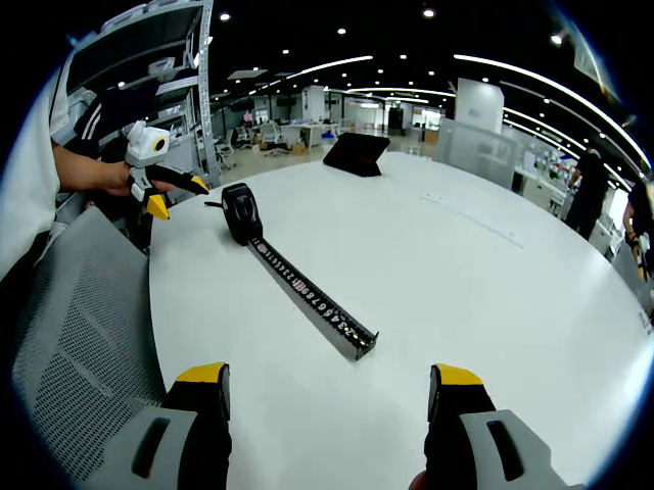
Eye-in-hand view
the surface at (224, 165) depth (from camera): 359.3 cm
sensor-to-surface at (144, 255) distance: 29.9 cm
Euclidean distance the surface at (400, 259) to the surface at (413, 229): 9.5 cm
